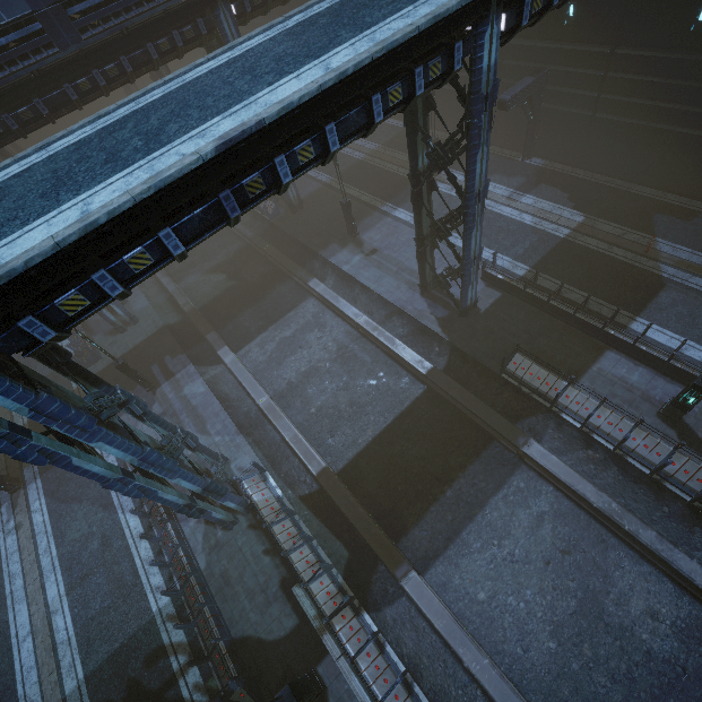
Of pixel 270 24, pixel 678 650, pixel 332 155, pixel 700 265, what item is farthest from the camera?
pixel 700 265

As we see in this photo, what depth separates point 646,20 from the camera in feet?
52.5

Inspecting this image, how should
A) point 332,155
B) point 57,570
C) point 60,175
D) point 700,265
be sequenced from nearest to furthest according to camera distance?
1. point 60,175
2. point 332,155
3. point 57,570
4. point 700,265

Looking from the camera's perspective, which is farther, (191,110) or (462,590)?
(462,590)

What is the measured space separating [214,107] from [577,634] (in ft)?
56.5

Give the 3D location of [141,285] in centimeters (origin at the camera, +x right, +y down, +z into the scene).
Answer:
(-1500, -472, 2581)

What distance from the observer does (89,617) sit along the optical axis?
1369 cm

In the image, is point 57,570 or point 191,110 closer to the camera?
point 191,110

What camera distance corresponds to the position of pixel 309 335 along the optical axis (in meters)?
20.7

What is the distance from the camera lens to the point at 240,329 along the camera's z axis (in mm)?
22147

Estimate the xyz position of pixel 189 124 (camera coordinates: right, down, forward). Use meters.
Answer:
(-3.00, -4.20, 6.68)

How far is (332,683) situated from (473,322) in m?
14.7

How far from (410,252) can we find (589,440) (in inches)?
511

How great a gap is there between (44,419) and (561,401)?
52.0 feet

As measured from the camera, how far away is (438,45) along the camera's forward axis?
28.7 feet

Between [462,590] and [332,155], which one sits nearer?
[332,155]

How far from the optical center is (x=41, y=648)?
13443mm

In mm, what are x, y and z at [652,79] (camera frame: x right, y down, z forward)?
(14079, -12687, 16935)

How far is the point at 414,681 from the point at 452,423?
882 cm

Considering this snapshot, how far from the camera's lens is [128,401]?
438 inches

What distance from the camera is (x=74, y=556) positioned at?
15.2 m

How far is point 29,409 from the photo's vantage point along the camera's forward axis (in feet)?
22.5

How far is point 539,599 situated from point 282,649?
28.4ft
